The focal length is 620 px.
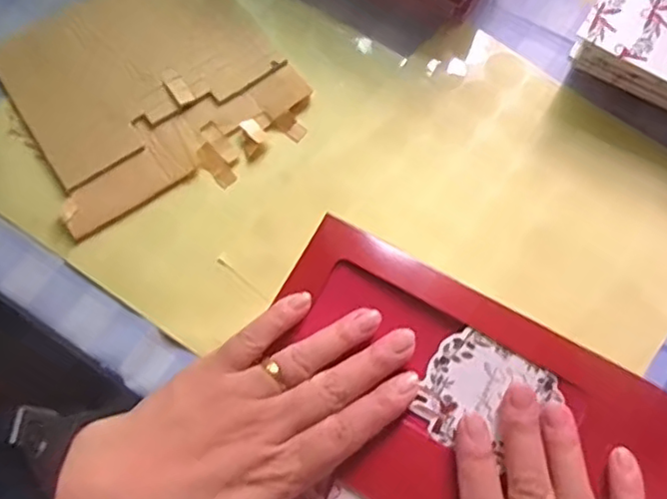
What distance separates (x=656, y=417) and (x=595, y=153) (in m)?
0.154

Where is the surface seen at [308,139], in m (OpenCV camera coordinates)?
(-0.015, -0.067, 0.373)

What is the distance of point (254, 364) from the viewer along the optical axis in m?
0.310

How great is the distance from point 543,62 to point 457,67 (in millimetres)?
57

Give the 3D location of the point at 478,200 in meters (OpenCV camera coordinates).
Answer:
(0.086, -0.030, 0.362)

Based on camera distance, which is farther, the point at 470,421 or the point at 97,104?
the point at 97,104

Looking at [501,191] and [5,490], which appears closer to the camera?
[5,490]

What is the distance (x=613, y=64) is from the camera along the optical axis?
0.364 m

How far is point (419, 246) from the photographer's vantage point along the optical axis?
1.155 ft

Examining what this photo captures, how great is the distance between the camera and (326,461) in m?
0.291

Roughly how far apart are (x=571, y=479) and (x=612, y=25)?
25.1 cm

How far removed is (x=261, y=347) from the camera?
312 mm

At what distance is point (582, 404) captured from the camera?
0.316 m

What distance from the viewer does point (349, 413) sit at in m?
0.301

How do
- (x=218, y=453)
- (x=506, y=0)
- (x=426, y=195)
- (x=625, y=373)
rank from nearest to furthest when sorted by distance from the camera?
1. (x=218, y=453)
2. (x=625, y=373)
3. (x=426, y=195)
4. (x=506, y=0)

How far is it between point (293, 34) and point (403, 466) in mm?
266

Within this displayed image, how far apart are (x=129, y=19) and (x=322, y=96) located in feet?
0.456

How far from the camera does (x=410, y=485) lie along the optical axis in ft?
1.004

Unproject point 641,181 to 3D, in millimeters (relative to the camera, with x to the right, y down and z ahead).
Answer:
(183, -41, 364)

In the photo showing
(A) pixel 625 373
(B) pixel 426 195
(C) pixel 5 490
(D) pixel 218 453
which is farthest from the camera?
(B) pixel 426 195

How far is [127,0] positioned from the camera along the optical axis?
1.345 feet

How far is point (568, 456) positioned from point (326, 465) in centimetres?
11.4

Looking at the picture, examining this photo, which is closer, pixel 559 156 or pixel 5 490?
pixel 5 490
